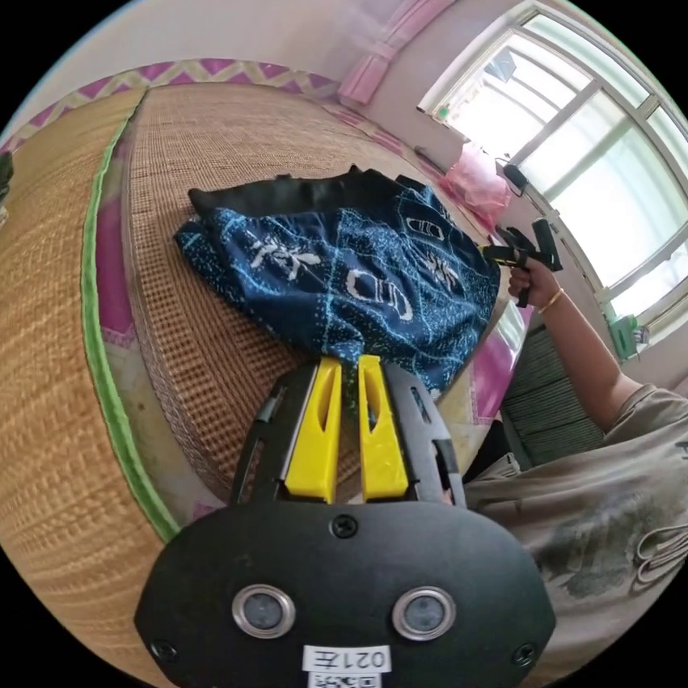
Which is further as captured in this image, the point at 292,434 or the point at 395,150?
the point at 395,150

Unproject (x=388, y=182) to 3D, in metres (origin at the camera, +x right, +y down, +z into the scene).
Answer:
(0.077, -0.291, 0.344)

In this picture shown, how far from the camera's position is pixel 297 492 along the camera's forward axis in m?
0.060

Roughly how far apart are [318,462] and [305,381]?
4.1cm

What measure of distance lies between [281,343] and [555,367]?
1735mm

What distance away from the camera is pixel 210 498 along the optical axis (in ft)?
0.363

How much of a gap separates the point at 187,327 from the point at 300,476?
0.156 metres

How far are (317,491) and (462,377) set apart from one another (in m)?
0.299

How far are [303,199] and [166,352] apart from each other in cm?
27.1

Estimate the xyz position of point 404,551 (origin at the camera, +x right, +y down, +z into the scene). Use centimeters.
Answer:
(1.3, 4.7, 3.7)

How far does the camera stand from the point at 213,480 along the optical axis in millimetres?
118

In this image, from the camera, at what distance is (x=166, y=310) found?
15.4 cm

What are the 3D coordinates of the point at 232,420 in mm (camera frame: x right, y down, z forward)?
(-79, 53, 143)

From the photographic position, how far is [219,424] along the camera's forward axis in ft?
0.454

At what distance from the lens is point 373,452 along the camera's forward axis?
0.231 feet

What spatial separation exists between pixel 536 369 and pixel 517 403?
1.068 feet

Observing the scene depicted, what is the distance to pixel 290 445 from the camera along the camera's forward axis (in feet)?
0.238

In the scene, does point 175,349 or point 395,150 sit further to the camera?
point 395,150

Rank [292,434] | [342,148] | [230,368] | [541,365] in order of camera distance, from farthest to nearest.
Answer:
[541,365], [342,148], [230,368], [292,434]

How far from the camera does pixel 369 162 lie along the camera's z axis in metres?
0.569

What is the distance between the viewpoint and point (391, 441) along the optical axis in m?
0.074

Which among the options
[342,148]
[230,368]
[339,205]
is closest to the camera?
[230,368]

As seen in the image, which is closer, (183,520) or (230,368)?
(183,520)
